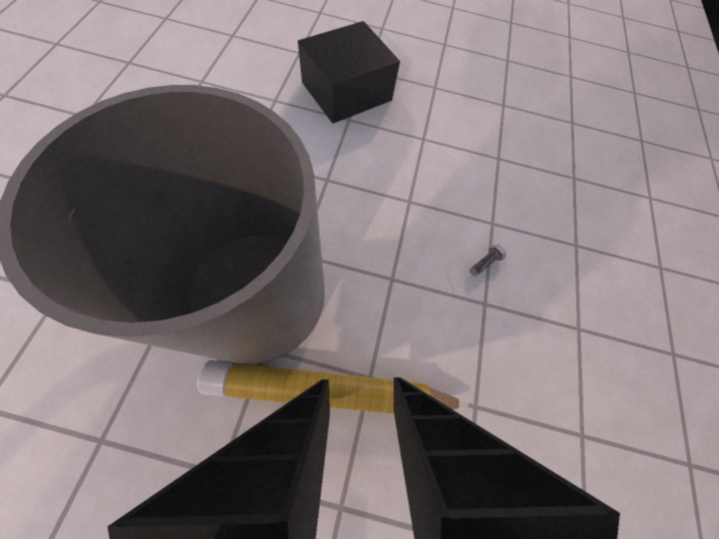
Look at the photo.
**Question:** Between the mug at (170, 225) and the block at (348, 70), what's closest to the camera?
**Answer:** mug

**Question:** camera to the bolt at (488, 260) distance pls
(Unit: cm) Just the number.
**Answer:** 18

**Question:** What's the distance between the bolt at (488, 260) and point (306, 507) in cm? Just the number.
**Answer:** 15

